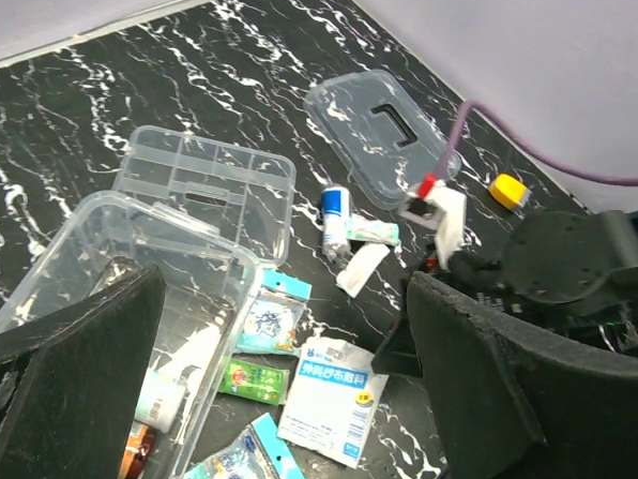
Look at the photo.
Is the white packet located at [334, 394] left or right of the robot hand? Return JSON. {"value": "right"}
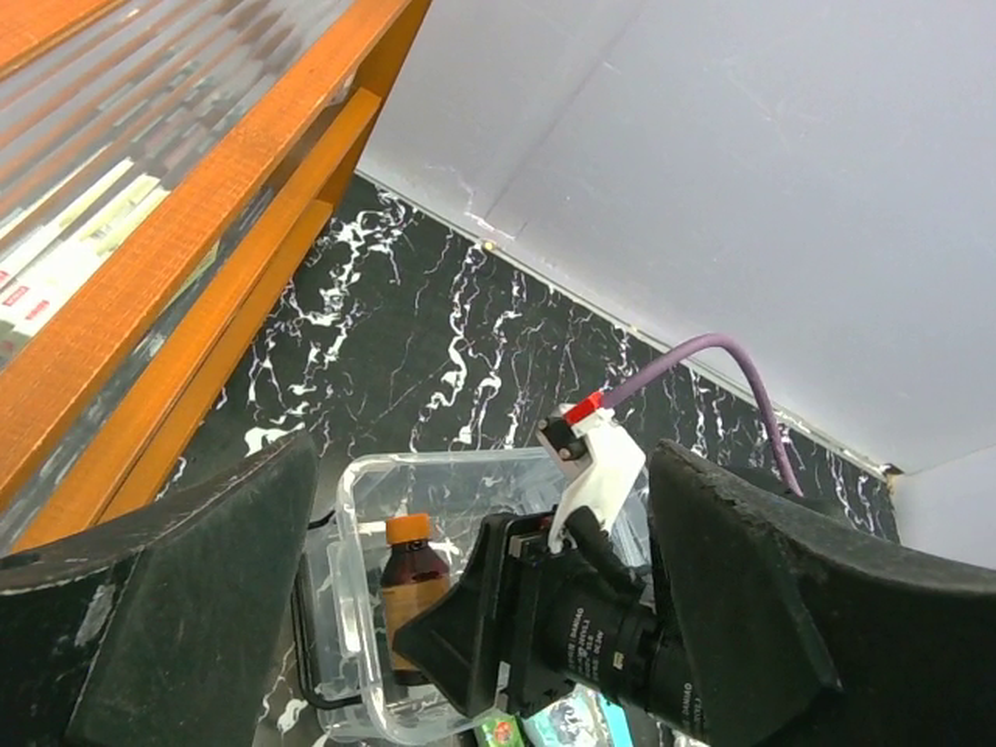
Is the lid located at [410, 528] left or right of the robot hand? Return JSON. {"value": "left"}
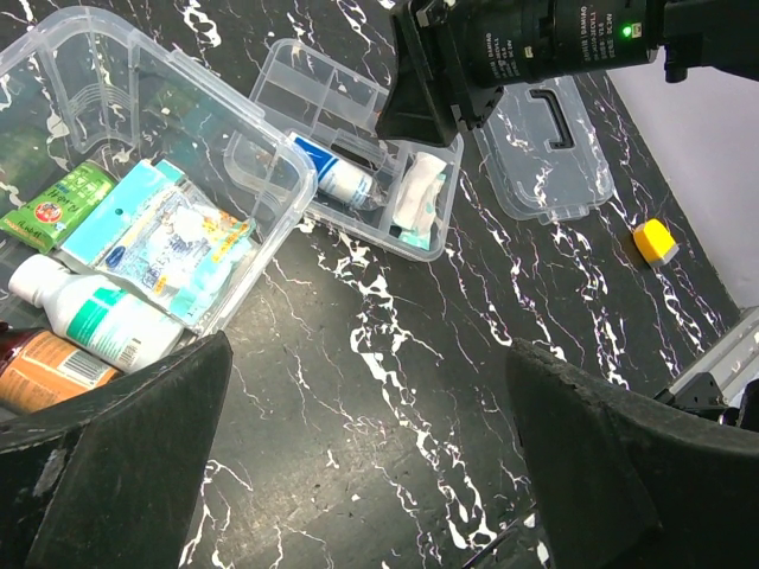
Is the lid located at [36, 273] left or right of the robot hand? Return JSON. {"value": "left"}
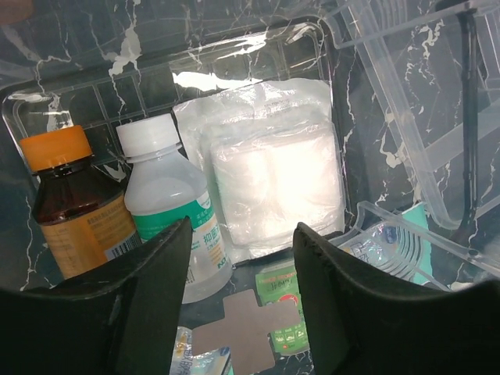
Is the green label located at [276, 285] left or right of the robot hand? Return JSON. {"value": "right"}
